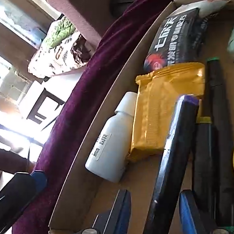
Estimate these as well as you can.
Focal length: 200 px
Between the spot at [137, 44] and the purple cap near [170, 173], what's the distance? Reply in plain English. The direct distance between the spot at [137, 44] and the purple cap near [170, 173] works out to 19.9 centimeters.
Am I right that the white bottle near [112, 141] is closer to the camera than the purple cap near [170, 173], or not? Nope
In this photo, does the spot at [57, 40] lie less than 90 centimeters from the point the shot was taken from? Nope
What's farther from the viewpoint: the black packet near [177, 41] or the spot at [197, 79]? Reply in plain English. Of the black packet near [177, 41] and the spot at [197, 79], the one sitting further away is the black packet near [177, 41].
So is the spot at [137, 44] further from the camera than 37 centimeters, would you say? Nope
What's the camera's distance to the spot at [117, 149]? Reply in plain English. From the lens, the spot at [117, 149] is about 14.8 centimeters away.
